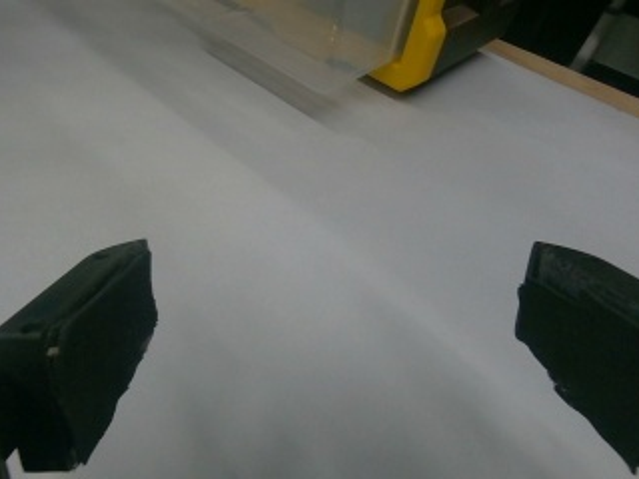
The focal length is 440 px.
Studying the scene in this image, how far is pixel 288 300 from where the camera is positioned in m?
0.180

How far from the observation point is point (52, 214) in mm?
189

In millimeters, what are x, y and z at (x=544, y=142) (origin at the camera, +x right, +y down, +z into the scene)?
(151, -65, 302)

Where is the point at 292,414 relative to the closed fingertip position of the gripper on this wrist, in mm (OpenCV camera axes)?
(-11, 54, 36)

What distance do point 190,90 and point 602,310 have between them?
10.41 inches

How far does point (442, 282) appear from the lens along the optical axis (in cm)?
20.2

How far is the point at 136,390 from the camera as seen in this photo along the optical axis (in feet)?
0.474

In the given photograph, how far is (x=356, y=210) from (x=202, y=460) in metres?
0.136

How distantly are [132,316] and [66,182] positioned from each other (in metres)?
0.161

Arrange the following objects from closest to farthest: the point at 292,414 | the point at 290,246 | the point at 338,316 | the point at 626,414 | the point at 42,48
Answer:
1. the point at 626,414
2. the point at 292,414
3. the point at 338,316
4. the point at 290,246
5. the point at 42,48

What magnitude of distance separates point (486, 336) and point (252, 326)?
9.7cm

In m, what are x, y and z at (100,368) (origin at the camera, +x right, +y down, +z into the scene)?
(-0.036, 0.021, 0.069)

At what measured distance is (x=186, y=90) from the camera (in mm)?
274

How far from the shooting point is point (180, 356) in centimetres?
15.6

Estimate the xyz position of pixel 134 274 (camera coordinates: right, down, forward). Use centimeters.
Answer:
(-3.3, 0.6, 7.5)

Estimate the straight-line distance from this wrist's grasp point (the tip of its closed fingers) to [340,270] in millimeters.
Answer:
84

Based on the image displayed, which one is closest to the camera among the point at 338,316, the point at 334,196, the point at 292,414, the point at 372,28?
the point at 292,414

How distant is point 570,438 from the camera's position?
162 mm

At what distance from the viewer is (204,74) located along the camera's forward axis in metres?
0.292

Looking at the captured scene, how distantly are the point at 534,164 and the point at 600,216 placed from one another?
0.049 meters

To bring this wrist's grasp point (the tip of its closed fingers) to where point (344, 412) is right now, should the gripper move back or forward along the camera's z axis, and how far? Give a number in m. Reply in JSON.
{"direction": "forward", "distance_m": 0.040}

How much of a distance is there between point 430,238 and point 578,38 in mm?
1572

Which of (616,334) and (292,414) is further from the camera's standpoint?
(292,414)

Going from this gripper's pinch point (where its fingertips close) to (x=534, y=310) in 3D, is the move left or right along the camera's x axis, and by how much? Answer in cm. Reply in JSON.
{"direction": "right", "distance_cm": 3.9}

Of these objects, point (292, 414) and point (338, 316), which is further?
point (338, 316)

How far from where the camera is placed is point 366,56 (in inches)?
10.42

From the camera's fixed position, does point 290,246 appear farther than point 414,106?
No
